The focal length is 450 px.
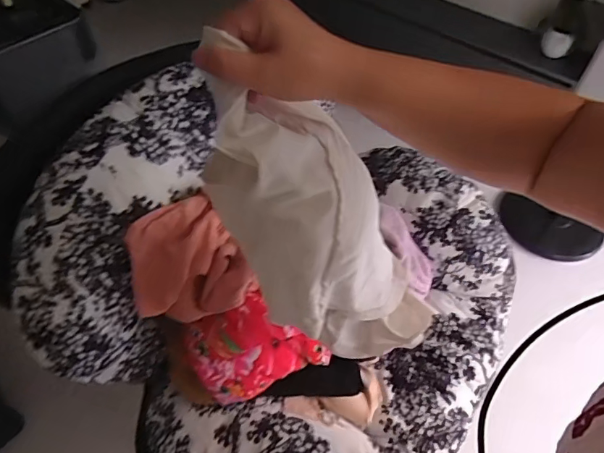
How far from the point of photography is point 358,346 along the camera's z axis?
2.188 ft

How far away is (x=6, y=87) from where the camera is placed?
6.698ft

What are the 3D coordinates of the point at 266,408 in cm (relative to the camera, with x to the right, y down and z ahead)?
(-6.3, 32.3, 80.5)

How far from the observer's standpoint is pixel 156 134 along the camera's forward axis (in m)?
0.867

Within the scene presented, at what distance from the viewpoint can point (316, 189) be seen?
0.369 meters

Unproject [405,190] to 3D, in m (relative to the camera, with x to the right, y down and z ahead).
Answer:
(0.246, -0.085, 1.082)

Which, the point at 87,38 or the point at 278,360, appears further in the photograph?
the point at 87,38

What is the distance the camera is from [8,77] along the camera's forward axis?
203.3 cm

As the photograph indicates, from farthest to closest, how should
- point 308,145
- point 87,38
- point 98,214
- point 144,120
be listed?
point 87,38
point 144,120
point 98,214
point 308,145

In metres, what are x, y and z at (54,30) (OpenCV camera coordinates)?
(-1.156, -0.916, 2.123)

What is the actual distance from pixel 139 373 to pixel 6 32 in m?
1.926

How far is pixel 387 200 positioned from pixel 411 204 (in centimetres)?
5.8

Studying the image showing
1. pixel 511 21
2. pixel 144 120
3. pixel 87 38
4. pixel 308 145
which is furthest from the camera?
pixel 87 38

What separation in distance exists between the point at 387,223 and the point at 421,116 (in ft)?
2.259

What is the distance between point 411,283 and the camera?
1.046 metres

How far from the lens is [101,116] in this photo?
33.92 inches

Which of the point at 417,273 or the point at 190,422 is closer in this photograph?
the point at 190,422

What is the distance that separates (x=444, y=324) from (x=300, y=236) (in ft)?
2.455

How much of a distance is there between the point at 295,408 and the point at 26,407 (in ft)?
2.874

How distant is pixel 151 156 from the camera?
33.44 inches

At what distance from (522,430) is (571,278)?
58.4cm

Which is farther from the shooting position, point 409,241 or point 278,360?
point 409,241

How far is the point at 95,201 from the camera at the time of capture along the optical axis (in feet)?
2.528
